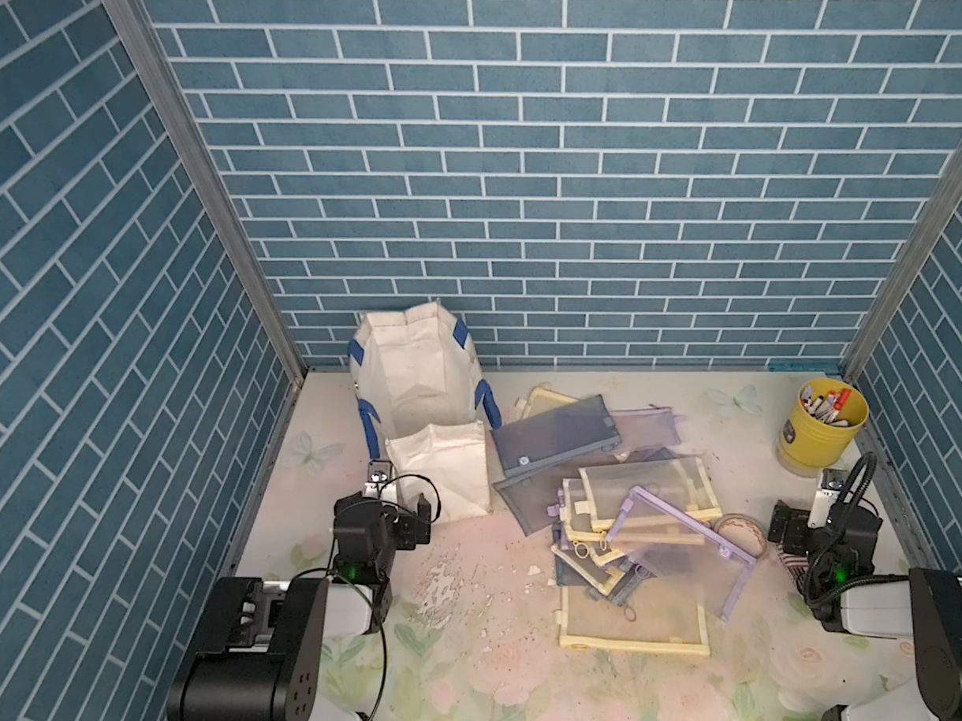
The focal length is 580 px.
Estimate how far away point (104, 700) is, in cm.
72.7
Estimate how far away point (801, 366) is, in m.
1.272
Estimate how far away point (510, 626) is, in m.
0.887
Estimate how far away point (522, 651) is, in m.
0.864
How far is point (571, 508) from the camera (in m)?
0.944
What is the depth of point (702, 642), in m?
0.865
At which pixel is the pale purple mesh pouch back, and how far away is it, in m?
(658, 425), 1.126 m
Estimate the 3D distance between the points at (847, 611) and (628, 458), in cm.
45.8
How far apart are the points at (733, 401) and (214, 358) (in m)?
0.964
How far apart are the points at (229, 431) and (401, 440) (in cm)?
41.4
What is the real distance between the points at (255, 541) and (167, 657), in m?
0.200
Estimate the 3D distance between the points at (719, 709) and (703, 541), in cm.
24.3
